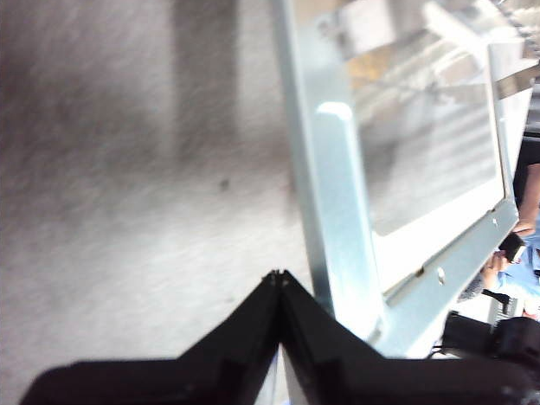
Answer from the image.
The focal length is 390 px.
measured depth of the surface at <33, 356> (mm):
130
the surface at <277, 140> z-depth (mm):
200
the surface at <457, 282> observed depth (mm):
261
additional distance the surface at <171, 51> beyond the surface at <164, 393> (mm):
92
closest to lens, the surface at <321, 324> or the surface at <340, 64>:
surface at <321, 324>
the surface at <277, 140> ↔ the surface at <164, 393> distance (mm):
159
